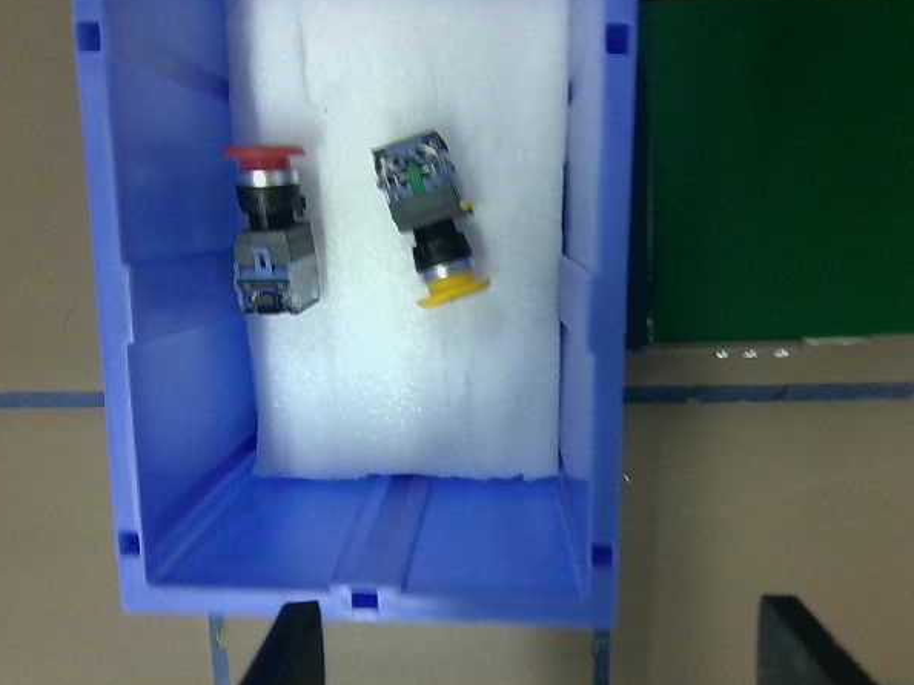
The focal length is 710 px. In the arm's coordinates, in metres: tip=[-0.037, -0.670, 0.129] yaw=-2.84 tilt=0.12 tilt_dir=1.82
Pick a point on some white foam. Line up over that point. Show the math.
White foam: pixel (377, 384)
Going straight down, the gripper lands at: (509, 387)
Gap right in the picture ≈ -0.064 m
Gap up in the picture ≈ 0.002 m
Picture right, in the arm's axes = (cos(yaw), sin(yaw)) = (cos(-2.84), sin(-2.84)) = (-0.955, -0.297)
Picture up, in the arm's axes = (-sin(yaw), cos(yaw)) = (0.297, -0.955)
Move = gap right · picture right + gap up · picture up = -0.064 · (-0.955, -0.297) + 0.002 · (0.297, -0.955) = (0.062, 0.017) m
New position = tip + move = (-0.037, -0.670) + (0.062, 0.017) = (0.025, -0.653) m
Distance to move = √(0.062² + 0.017²) = 0.064 m
Lined up to begin with (within 0.02 m)? 0.064 ≥ 0.02, so no
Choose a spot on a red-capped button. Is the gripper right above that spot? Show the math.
Red-capped button: pixel (254, 157)
Going straight down, the gripper lands at: (509, 387)
Gap right in the picture ≈ -0.108 m
Gap up in the picture ≈ 0.108 m
Picture right, in the arm's axes = (cos(yaw), sin(yaw)) = (cos(-2.84), sin(-2.84)) = (-0.955, -0.297)
Picture up, in the arm's axes = (-sin(yaw), cos(yaw)) = (0.297, -0.955)
Move = gap right · picture right + gap up · picture up = -0.108 · (-0.955, -0.297) + 0.108 · (0.297, -0.955) = (0.135, -0.071) m
New position = tip + move = (-0.037, -0.670) + (0.135, -0.071) = (0.098, -0.741) m
Distance to move = √(0.135² + (-0.071)²) = 0.153 m
Lined up (within 0.02 m)? 0.153 ≥ 0.02, so no
